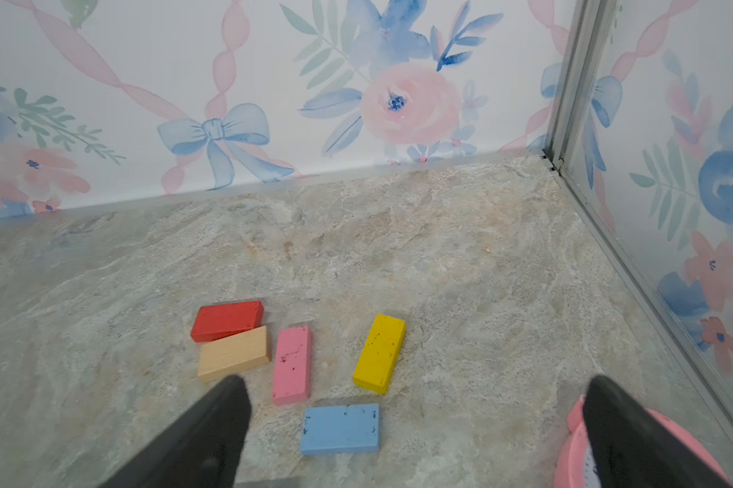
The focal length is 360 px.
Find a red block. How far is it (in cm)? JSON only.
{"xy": [227, 319], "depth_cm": 35.0}
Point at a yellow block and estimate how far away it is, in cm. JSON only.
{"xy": [373, 372], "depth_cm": 31.0}
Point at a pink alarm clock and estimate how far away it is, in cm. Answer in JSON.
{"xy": [576, 479], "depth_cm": 23.5}
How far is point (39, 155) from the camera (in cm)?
46.7
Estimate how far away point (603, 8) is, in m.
0.452
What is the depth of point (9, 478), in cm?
27.2
